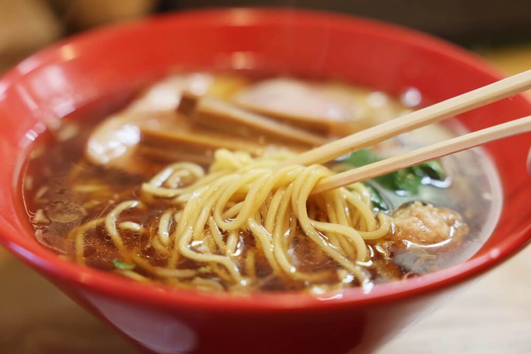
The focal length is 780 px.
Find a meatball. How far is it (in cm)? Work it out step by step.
Pixel: (427, 224)
Opposite edges: (393, 222), (468, 226)
Span in pixels = √((468 − 393)² + (226 − 222)²) = 75 px
True span ≈ 2.7 cm
Depth = focal length × true span / span in pixels = 780 × 2.7 / 75 = 28.1 cm
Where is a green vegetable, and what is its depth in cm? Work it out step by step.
Pixel: (400, 176)
Opposite edges: (342, 160), (443, 179)
Span in pixels = √((443 − 342)² + (179 − 160)²) = 103 px
True span ≈ 4.2 cm
Depth = focal length × true span / span in pixels = 780 × 4.2 / 103 = 31.8 cm
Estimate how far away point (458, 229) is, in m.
0.288
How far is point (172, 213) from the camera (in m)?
0.289
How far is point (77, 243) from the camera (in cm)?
27.5
